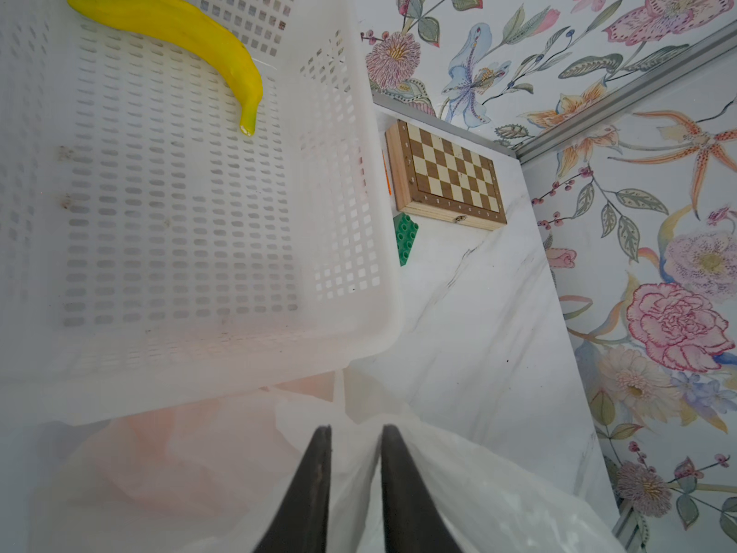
Work out how far left or right the chessboard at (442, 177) is from the claw.
A) right: 5.3 in
B) left: 5.3 in
A) right: 5.3 in
hmm, the green brick... left of my hand or right?
A) right
B) left
A) right
Looking at the image, does the yellow banana sit to the right of the end effector?
A) Yes
B) No
B) No
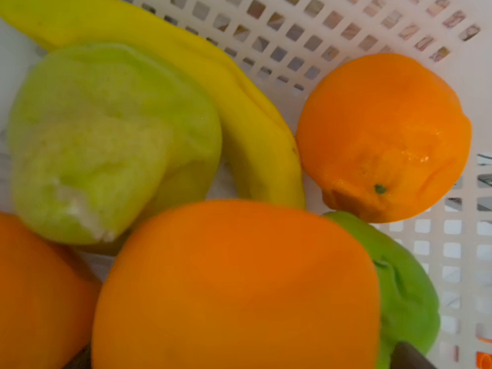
Work out how far left or right the orange at (383, 131) is from the claw.
A) left: 2.2 in
B) right: 2.2 in
B) right: 2.2 in
hmm, the banana... left of my hand or right?
A) left
B) right
A) left
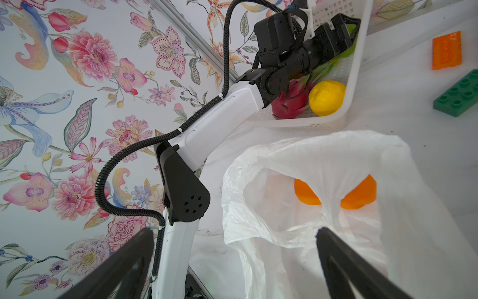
Work out how far left or right the round yellow fruit is from the claw.
A) left: 8.0 in
B) right: 8.0 in
B) right: 8.0 in
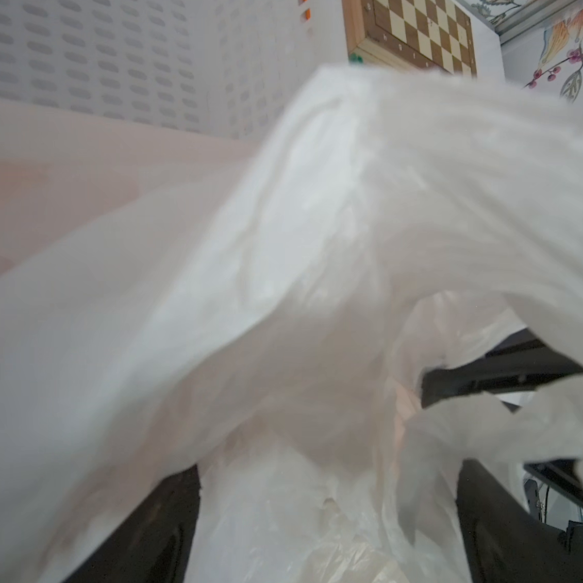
Work out how far left or right the chessboard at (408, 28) is from the claw.
A) left: 3.7 in
B) right: 3.7 in
B) right: 3.7 in
